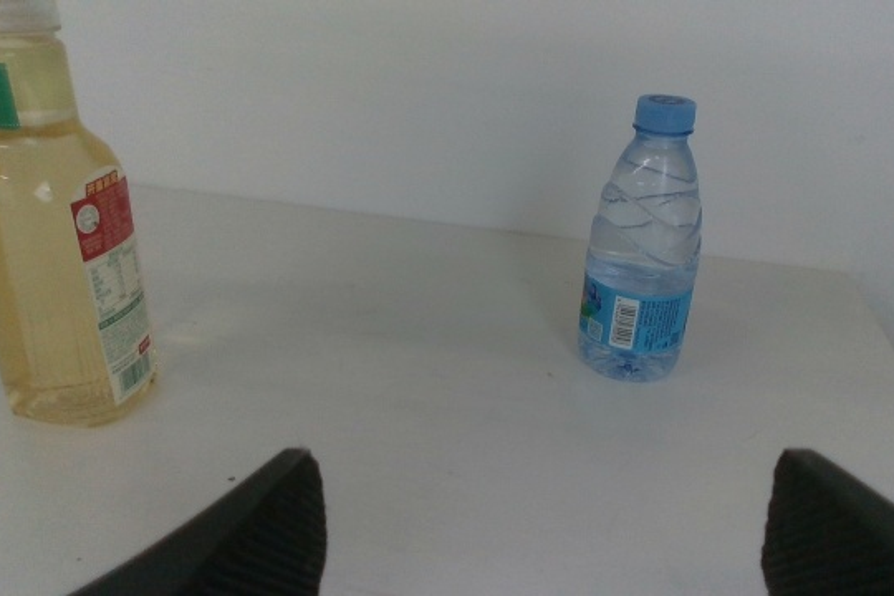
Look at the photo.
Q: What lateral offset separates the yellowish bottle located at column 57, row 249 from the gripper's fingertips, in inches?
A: 8.2 in left.
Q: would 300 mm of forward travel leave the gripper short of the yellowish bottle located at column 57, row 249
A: No.
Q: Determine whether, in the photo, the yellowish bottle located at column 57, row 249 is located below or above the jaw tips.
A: Above.
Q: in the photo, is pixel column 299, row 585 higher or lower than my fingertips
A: Lower.
